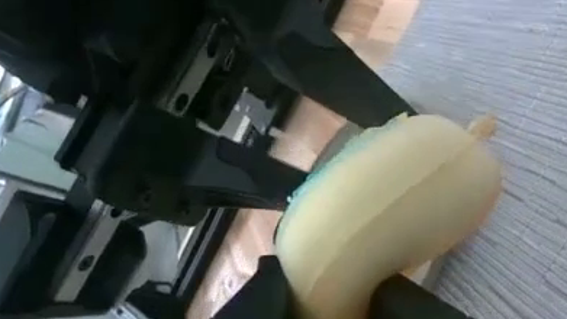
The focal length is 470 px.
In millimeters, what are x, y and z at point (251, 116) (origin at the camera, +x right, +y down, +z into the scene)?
(-45, -59, 667)

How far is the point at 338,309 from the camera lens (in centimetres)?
8.8

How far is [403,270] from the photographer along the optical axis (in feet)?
0.303

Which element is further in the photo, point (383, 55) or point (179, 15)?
point (383, 55)

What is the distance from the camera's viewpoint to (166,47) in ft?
0.464

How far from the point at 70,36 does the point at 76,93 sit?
1.6cm

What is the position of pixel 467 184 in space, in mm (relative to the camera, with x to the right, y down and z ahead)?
(37, 5, 93)

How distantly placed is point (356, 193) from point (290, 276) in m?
0.020

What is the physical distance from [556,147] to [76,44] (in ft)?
0.778

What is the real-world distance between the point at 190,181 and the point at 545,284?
18.8 cm

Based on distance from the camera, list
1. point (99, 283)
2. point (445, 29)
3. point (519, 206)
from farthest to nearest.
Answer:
point (445, 29) → point (519, 206) → point (99, 283)

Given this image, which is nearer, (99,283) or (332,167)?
(332,167)

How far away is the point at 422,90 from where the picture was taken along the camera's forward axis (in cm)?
37.9

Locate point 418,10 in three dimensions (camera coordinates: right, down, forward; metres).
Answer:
(0.120, -0.132, 0.430)

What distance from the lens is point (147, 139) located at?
0.129m

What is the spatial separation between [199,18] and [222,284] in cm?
50.0

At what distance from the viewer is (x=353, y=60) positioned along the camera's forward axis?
0.133 m

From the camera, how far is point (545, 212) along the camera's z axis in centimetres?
24.1

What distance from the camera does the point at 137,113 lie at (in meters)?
0.127

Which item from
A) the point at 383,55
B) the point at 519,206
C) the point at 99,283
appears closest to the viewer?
the point at 99,283

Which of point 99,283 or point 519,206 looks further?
point 519,206

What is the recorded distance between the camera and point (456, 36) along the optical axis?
1.206 ft

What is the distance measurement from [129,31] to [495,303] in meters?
0.222
